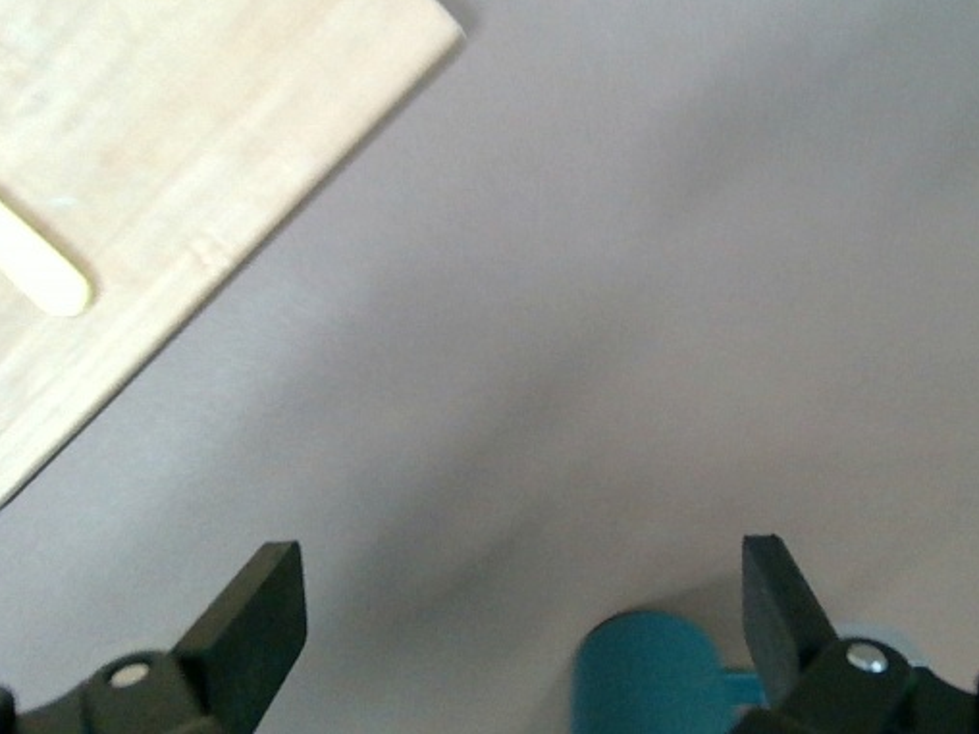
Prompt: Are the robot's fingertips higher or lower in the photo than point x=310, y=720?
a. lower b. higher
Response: b

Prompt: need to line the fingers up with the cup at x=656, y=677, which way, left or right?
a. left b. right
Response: b

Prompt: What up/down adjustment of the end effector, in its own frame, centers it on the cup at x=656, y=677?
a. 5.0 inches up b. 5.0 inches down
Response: b

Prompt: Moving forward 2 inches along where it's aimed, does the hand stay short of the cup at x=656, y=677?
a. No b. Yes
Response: b

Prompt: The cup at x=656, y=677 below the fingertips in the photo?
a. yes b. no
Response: a

